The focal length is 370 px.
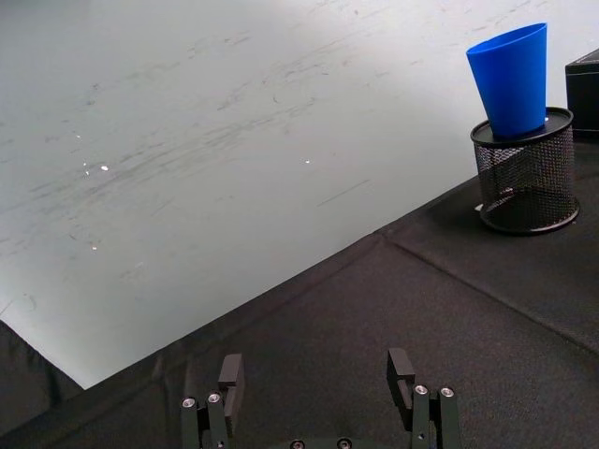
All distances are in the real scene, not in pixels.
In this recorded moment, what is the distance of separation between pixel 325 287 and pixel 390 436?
183 millimetres

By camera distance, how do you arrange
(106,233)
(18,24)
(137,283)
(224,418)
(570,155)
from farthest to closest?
(137,283)
(106,233)
(18,24)
(570,155)
(224,418)

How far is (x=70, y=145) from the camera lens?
1.870 ft

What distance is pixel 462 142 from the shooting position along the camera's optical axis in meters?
0.790

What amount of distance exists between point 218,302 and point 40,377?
300mm

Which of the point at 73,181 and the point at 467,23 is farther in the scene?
the point at 467,23

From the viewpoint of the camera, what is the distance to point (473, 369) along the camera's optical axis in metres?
0.253

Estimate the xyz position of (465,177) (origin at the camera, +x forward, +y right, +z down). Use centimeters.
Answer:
(82.4, 36.9, -9.3)

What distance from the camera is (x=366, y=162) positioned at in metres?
0.733

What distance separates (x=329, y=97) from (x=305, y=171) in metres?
0.141

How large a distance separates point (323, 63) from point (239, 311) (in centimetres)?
45.5

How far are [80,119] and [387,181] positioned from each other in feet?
1.843

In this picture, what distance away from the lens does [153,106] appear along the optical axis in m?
0.588

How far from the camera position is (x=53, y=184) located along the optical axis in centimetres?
58.0

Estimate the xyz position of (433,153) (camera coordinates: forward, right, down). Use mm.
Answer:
(776, 280, -136)

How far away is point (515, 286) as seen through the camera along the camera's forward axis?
0.303m

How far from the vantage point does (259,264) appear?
732 mm

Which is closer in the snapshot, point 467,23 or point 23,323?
point 23,323

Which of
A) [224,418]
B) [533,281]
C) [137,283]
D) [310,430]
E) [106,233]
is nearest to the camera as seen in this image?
[224,418]

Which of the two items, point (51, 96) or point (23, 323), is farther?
point (23, 323)

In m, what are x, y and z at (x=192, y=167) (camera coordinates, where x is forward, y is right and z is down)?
(0.635, -0.187, -0.087)

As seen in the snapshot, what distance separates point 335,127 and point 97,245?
470 millimetres

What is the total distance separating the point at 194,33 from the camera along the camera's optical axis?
0.574 meters
